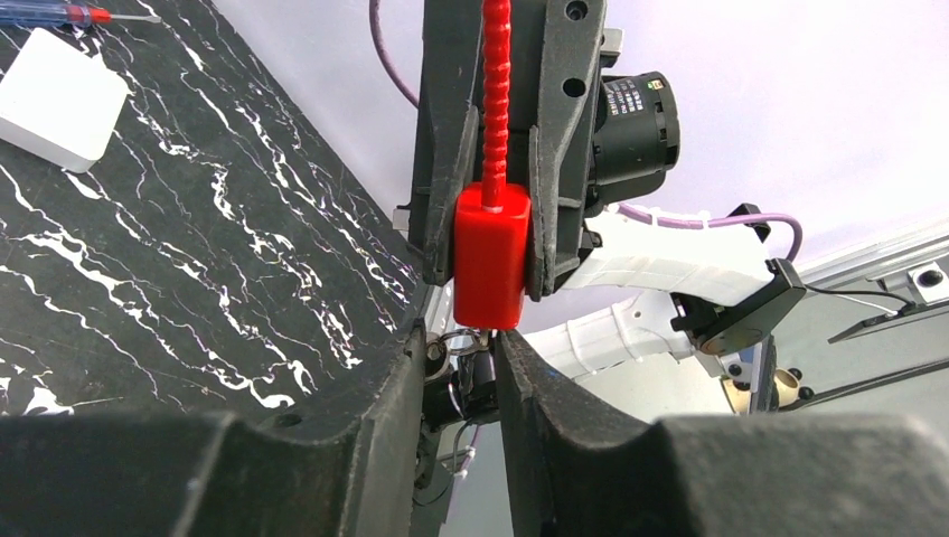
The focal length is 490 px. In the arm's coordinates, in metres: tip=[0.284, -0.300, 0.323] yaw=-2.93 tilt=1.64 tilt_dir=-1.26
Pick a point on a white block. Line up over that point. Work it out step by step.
White block: at (64, 94)
Spot straight below the gripper: (12, 533)
Error right in the picture ≈ -0.147 m (measured parallel to the ground, though from here the point appears right of the landing spot)
Error up in the picture ≈ 0.272 m
Picture right, in the arm's axes = (cos(yaw), sin(yaw)) = (cos(-2.93), sin(-2.93)) = (-0.978, -0.210)
Picture up, in the arm's axes = (-sin(yaw), cos(yaw)) = (0.210, -0.978)
Move = error right · picture right + error up · picture up = -0.147 · (-0.978, -0.210) + 0.272 · (0.210, -0.978) = (0.201, -0.235) m
Goal = tip + move = (0.284, -0.300) + (0.201, -0.235) = (0.485, -0.535) m
Distance to move = √(0.201² + (-0.235)²) = 0.309 m
Lined up already (within 0.02 m)? 0.309 ≥ 0.02, so no
